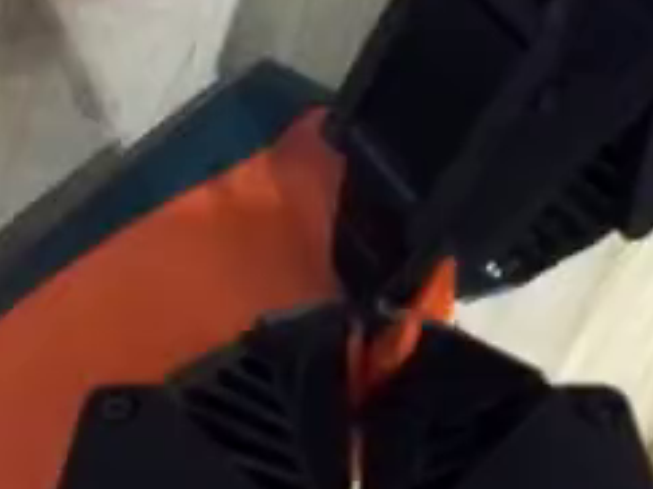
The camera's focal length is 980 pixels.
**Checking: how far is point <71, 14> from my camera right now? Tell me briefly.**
Point <71, 14> sits about 260 mm away.

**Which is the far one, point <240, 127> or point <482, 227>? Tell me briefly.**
It would be point <240, 127>.

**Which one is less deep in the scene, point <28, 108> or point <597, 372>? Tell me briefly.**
Point <28, 108> sits closer.

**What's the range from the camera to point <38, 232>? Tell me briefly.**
Looks like 265 mm.

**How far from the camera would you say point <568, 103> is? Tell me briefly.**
I'd estimate 153 mm.

